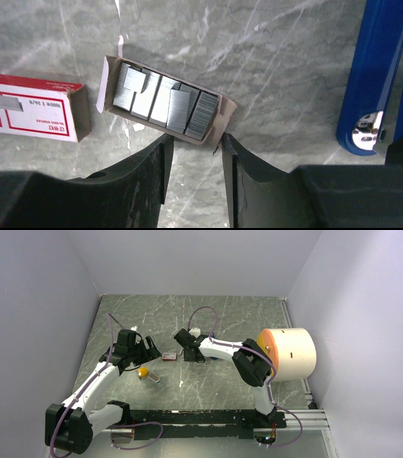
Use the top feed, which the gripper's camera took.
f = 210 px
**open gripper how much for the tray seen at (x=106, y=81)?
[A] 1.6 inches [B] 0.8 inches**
[A] 1.6 inches

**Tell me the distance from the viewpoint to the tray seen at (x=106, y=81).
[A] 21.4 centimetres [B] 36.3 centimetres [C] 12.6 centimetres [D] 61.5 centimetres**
[C] 12.6 centimetres

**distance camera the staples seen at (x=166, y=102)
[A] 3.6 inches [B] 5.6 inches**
[B] 5.6 inches

